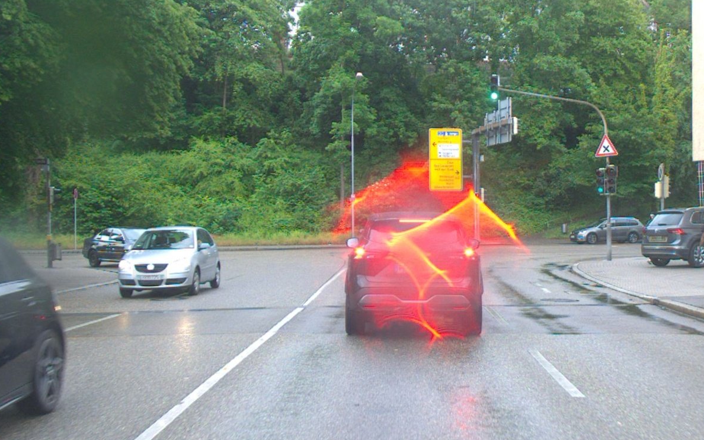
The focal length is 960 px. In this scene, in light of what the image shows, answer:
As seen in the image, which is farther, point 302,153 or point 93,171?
point 302,153

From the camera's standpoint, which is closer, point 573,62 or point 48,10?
point 48,10

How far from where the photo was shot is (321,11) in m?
58.3

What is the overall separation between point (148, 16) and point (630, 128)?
41479 mm

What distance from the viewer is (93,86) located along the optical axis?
24903 mm

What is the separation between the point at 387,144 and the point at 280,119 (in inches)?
517

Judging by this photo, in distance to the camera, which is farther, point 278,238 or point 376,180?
point 376,180

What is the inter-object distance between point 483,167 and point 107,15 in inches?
1726

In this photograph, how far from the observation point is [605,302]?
17.9 m

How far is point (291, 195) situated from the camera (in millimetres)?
61829

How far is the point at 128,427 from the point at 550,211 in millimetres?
59333

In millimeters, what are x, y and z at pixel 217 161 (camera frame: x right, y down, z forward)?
(-8408, -3478, 60924)

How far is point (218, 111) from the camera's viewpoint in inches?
2717

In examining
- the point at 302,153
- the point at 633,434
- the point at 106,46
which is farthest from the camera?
the point at 302,153

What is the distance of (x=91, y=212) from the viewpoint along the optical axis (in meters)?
57.5

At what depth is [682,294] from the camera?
59.9ft

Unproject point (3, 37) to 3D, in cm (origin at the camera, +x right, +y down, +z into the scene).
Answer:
(-931, -468, 2647)

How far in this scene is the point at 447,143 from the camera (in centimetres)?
5654

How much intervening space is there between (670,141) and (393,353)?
178 ft

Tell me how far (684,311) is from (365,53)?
4616cm

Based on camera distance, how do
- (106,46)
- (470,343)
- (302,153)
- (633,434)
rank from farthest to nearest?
(302,153)
(106,46)
(470,343)
(633,434)

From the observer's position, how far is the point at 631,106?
60.2 m

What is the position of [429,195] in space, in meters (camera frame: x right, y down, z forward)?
(5.20, -1.59, 63.78)
